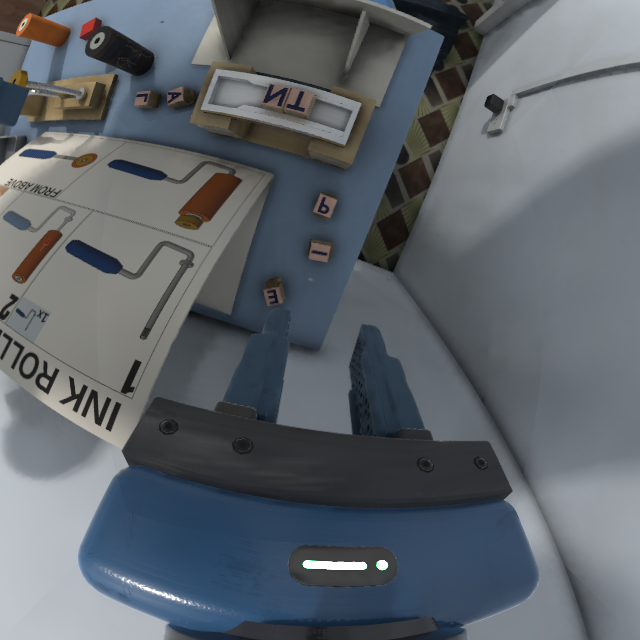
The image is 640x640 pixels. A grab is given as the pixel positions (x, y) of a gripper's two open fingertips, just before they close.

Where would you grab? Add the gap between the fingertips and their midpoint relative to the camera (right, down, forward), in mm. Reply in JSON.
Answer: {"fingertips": [[301, 245], [337, 251]], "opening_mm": 44, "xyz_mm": [-1, -85, 331]}

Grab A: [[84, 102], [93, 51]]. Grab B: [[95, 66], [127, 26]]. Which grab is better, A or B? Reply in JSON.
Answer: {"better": "B", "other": "slips"}

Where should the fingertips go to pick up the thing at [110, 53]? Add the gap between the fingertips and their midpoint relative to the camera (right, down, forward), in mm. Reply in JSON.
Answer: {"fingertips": [[98, 69], [129, 27]], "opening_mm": 61, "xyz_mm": [-235, -310, 151]}

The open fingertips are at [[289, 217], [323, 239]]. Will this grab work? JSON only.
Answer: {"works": false, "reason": "misses"}

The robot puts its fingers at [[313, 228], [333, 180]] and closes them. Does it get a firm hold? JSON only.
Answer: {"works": true}

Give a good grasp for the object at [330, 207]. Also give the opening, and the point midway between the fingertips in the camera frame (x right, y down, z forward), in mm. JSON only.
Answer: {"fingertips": [[308, 198], [341, 211]], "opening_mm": 41, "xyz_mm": [6, -132, 308]}

